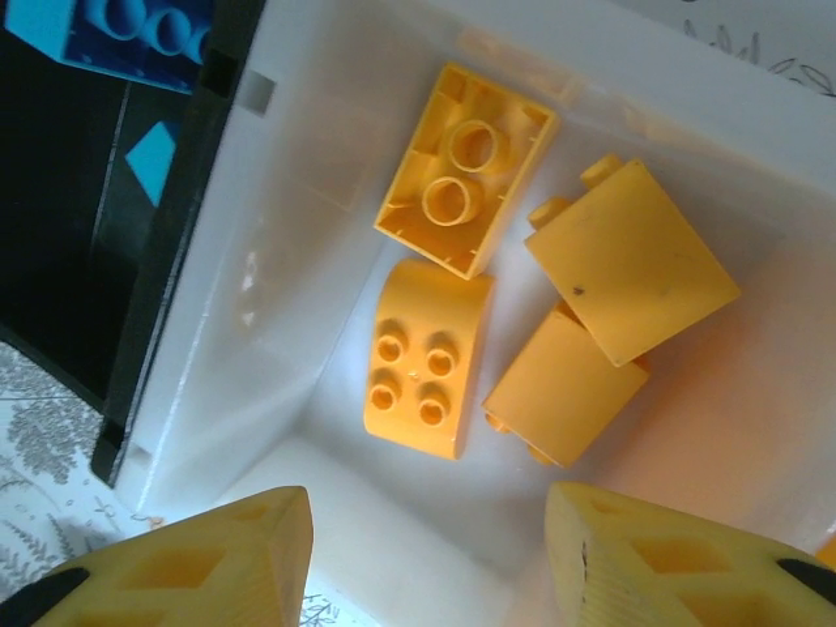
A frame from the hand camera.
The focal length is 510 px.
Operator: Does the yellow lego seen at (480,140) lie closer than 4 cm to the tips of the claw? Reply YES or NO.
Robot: NO
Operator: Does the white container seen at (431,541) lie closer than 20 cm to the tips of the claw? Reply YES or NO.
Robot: YES
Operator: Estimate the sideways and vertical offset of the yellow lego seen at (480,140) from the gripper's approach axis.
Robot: right 1.5 cm; up 5.6 cm
